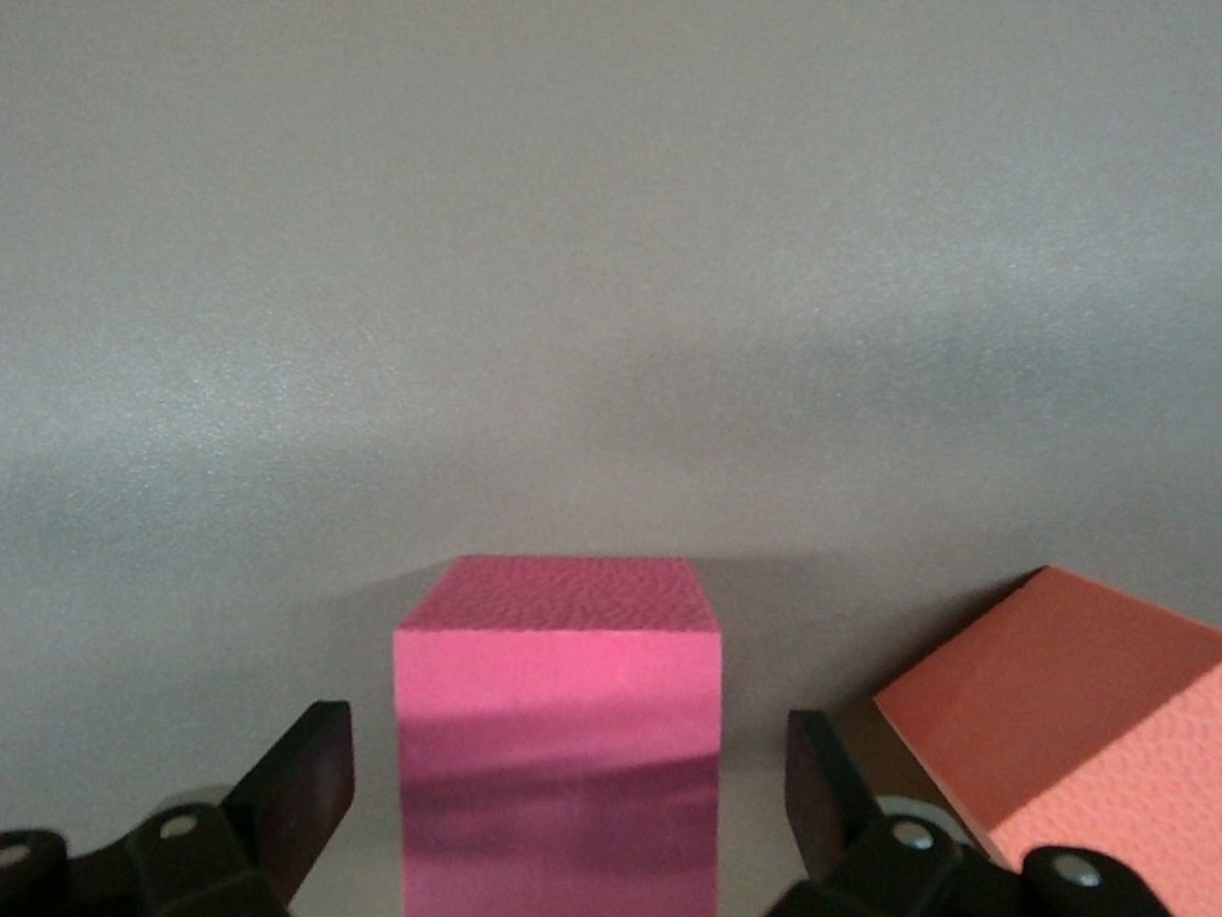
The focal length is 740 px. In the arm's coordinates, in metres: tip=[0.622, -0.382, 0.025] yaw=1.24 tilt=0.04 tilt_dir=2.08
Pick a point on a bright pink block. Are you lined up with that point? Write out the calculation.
Bright pink block: pixel (558, 734)
Going straight down, the gripper lands at: (570, 746)
Offset right in the picture ≈ 0.000 m
Offset up in the picture ≈ 0.015 m
Picture right, in the arm's axes = (cos(yaw), sin(yaw)) = (cos(1.24), sin(1.24)) = (0.325, 0.946)
Picture up, in the arm's axes = (-sin(yaw), cos(yaw)) = (-0.946, 0.325)
Move = offset right · picture right + offset up · picture up = 0.000 · (0.325, 0.946) + 0.015 · (-0.946, 0.325) = (-0.014, 0.005) m
Goal = tip + move = (0.622, -0.382) + (-0.014, 0.005) = (0.608, -0.377) m
Length of the move = √((-0.014)² + 0.005²) = 0.015 m
Lined up (within 0.02 m)? 0.015 < 0.02, so yes
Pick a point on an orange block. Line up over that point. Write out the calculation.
Orange block: pixel (1072, 719)
Going straight down, the gripper lands at: (570, 746)
Offset right in the picture ≈ 0.102 m
Offset up in the picture ≈ 0.011 m
Picture right, in the arm's axes = (cos(yaw), sin(yaw)) = (cos(1.24), sin(1.24)) = (0.325, 0.946)
Picture up, in the arm's axes = (-sin(yaw), cos(yaw)) = (-0.946, 0.325)
Move = offset right · picture right + offset up · picture up = 0.102 · (0.325, 0.946) + 0.011 · (-0.946, 0.325) = (0.023, 0.100) m
Goal = tip + move = (0.622, -0.382) + (0.023, 0.100) = (0.645, -0.282) m
Length of the move = √(0.023² + 0.100²) = 0.103 m
Lined up before moving (within 0.02 m)? 0.103 ≥ 0.02, so no
